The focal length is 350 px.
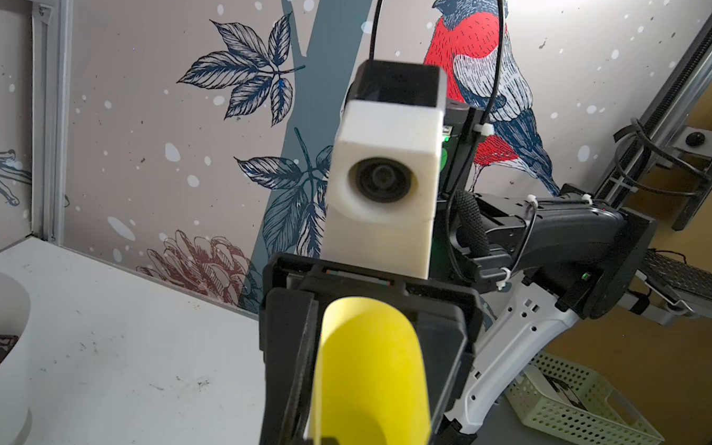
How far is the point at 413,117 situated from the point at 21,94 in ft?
2.66

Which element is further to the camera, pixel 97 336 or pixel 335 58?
pixel 335 58

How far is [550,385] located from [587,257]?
66.4cm

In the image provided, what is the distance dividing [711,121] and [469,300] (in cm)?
78.5

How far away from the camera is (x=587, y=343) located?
3.064 feet

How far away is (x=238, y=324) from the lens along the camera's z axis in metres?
0.67

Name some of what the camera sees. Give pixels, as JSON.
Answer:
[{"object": "sheet", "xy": [368, 381]}]

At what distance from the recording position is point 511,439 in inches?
27.93

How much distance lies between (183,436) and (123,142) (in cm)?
52.0

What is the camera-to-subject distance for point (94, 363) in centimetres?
47.3

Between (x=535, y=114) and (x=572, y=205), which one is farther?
(x=535, y=114)

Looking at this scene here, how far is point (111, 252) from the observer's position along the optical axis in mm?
734

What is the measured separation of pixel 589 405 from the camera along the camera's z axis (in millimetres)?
931

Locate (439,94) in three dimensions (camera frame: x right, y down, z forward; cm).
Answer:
(2.6, -3.8, 12.0)

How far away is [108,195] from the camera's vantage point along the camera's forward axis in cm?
69.1

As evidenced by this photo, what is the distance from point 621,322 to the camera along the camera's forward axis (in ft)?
3.00

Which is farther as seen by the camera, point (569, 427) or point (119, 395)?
point (569, 427)

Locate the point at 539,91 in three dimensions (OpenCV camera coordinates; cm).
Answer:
(31.2, -21.0, 66.9)
